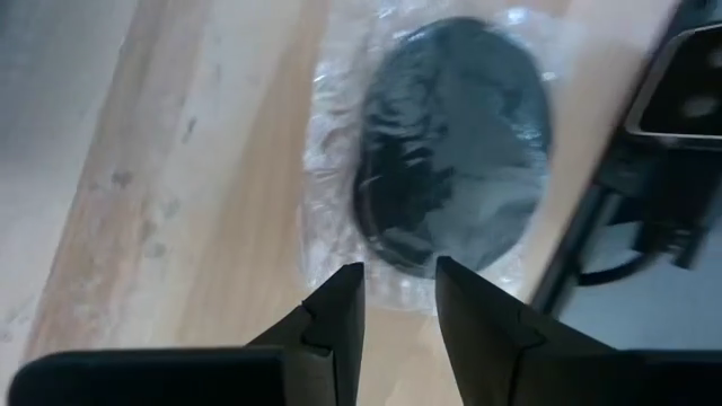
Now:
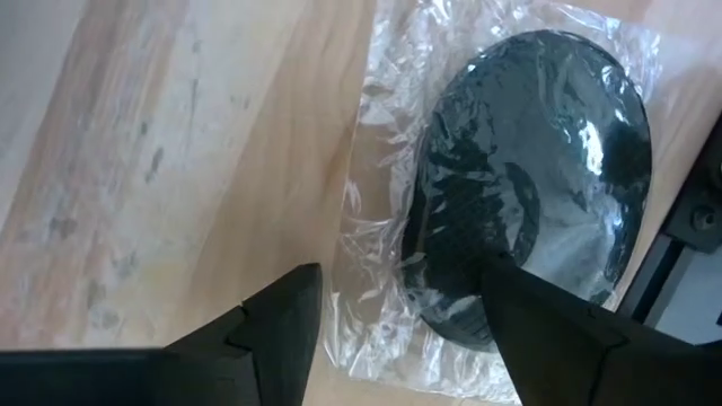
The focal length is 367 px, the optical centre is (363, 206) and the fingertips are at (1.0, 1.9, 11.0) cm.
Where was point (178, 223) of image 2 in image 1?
[209, 173]
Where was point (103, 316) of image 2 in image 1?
[154, 247]
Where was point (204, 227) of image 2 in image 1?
[227, 176]
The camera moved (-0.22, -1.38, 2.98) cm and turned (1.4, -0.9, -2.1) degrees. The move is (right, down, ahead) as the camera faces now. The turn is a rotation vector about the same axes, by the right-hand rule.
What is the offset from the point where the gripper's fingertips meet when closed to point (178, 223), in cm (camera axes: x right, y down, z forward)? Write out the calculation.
In image 1: (209, 173)
Lens distortion: small
Corrected for the turn = (209, 173) rotated by (-1.4, 0.9, 2.1) degrees = (217, 177)
Shift in y = 177 - 223 = -46 px
Pixels from centre = 177 - 206 = -29 px
Depth = (focal length * move down - pixels from centre * move ahead) / shift = (367 * (-1.38) - (-29) * 2.98) / (-46) = (-506.46 - (-86.42)) / (-46) = -420.04 / (-46) = 9.1 cm
Right of the camera = (x - centre x) * depth / focal length = (178 - 363) * 9.1 / 367 = -4.6 cm
Down from the camera = (y - centre y) * depth / focal length = (223 - 206) * 9.1 / 367 = 0.4 cm
Offset = (right, down, depth) - fingertips = (-4.6, 0.4, 9.1) - (1.0, 1.9, 11.0) = (-5.6, -1.5, -1.9) cm
If I closed now, would that point be between the fingertips? no
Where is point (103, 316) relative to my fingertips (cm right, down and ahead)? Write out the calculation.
In image 1: (154, 247)
Lens distortion: small
Corrected for the turn = (154, 247) rotated by (-1.4, 0.9, 2.1) degrees = (159, 248)
Shift in y = 248 - 316 = -68 px
Pixels from centre = 248 - 206 = 42 px
Depth = (focal length * move down - pixels from centre * move ahead) / shift = (367 * (-1.38) - 42 * 2.98) / (-68) = (-506.46 - 125.16) / (-68) = -631.62 / (-68) = 9.3 cm
Right of the camera = (x - centre x) * depth / focal length = (103 - 363) * 9.3 / 367 = -6.6 cm
Down from the camera = (y - centre y) * depth / focal length = (316 - 206) * 9.3 / 367 = 2.8 cm
Offset = (right, down, depth) - fingertips = (-6.6, 2.8, 9.3) - (1.0, 1.9, 11.0) = (-7.6, 0.9, -1.7) cm
If I closed now, would that point be between the fingertips? no
